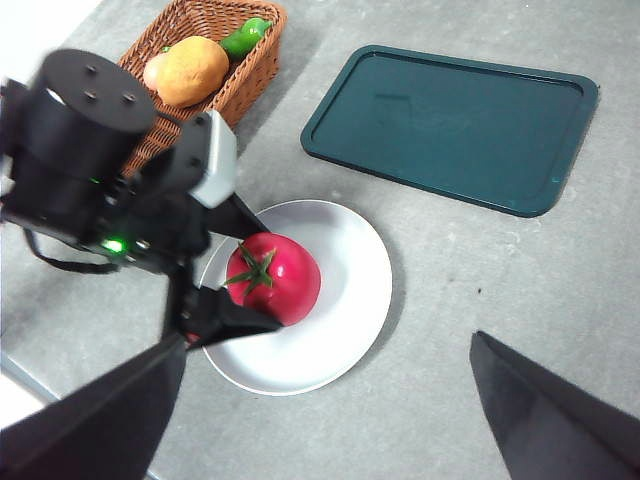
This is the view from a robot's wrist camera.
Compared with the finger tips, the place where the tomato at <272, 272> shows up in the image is higher.
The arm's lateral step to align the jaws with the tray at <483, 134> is 15.1 centimetres to the right.
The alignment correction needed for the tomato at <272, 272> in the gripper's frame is 4.4 centimetres to the left and 7.9 centimetres down.
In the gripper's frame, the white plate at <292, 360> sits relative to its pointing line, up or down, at 16.5 centimetres down.
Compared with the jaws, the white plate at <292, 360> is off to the left.
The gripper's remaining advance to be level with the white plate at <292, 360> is 21.8 centimetres.
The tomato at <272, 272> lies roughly 23.2 centimetres from the fingertips.
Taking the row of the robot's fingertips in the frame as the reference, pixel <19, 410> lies below it.
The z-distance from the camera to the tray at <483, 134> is 44.0 centimetres.
